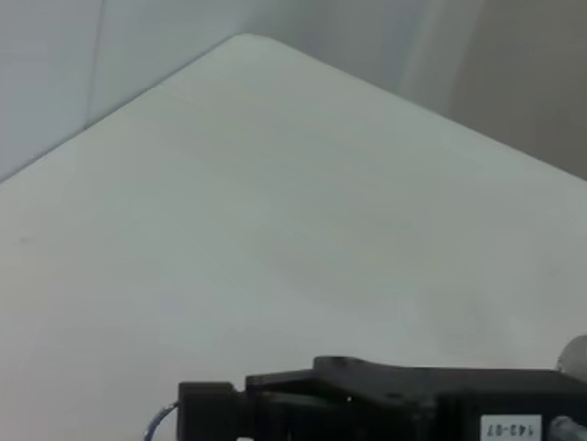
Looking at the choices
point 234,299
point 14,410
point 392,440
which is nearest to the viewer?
point 392,440

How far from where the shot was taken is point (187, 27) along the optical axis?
69.3 cm

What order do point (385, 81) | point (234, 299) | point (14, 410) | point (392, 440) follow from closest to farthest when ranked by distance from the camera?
point (392, 440) < point (14, 410) < point (234, 299) < point (385, 81)

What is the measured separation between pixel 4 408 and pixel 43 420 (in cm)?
1.8

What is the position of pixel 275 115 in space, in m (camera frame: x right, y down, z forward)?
(-0.012, -0.071, 0.716)

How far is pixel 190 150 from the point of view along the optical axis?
0.660m

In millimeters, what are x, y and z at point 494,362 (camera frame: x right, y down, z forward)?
(107, 75, 577)

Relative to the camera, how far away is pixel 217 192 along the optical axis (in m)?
0.632

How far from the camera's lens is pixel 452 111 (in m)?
1.430

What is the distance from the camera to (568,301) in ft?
2.087

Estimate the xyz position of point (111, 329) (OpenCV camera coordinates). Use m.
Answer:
(-0.089, 0.053, 0.522)

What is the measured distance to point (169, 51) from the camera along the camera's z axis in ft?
2.267

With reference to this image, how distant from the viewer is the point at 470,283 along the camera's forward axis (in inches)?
24.62

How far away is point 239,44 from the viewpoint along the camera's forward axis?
30.62 inches

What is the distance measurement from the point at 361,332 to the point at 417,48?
70.2 centimetres

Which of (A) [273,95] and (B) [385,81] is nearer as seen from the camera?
(A) [273,95]

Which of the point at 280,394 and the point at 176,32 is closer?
the point at 280,394

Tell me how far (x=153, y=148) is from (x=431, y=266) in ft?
0.596

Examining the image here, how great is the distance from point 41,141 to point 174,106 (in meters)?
0.115

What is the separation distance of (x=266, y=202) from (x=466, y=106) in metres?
0.829

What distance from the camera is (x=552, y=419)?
362 millimetres

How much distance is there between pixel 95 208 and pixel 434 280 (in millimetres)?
197
